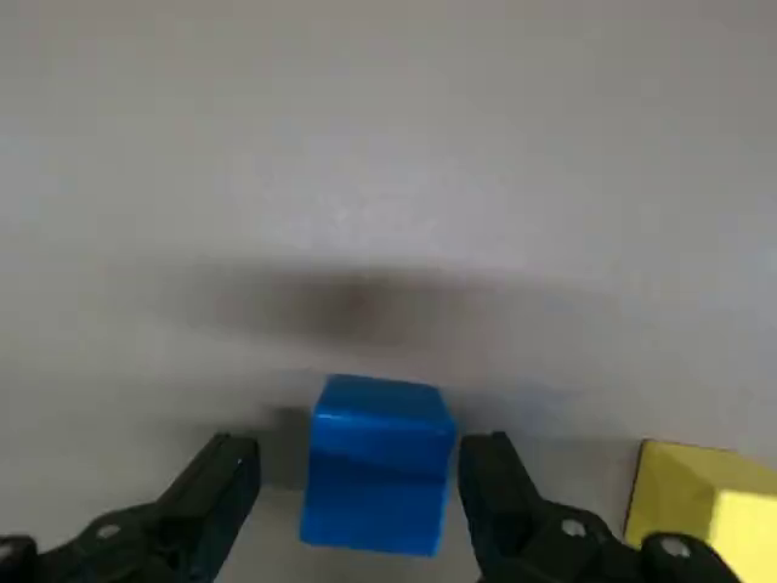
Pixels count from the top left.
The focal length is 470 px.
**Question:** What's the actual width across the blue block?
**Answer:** 0.047 meters

